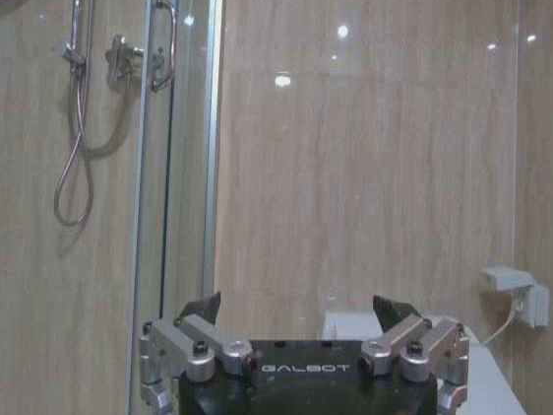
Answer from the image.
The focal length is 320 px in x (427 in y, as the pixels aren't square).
I want to know how far the spot at (x=53, y=303) is from the camera. (Unit: inches) Use a full sentence.

Measured from the camera, the spot at (x=53, y=303) is 41.7 in away.

does the spot at (x=514, y=231) sit further than 80 in away from the lens
(yes/no)

no

please estimate depth for the spot at (x=27, y=158)
(Unit: inches) Use a full sentence.

Measured from the camera, the spot at (x=27, y=158) is 42.9 in away.

Could you estimate how far the spot at (x=320, y=303) is from the camera (inches)? Use a full sentence.

In this image, the depth of the spot at (x=320, y=303) is roughly 42.1 in.

What's the distance from my viewpoint to the spot at (x=244, y=99) (inches)? Use a full sentence.

The estimated depth of the spot at (x=244, y=99) from the camera is 44.5 in.

depth of the spot at (x=528, y=277)
(Unit: inches) Use a full sentence.

Along the camera's viewing axis, the spot at (x=528, y=277) is 36.4 in out.

If I'm looking through this camera, how far away is the spot at (x=89, y=390) (inches)? Use a full sentence.

The camera is separated from the spot at (x=89, y=390) by 40.6 in.

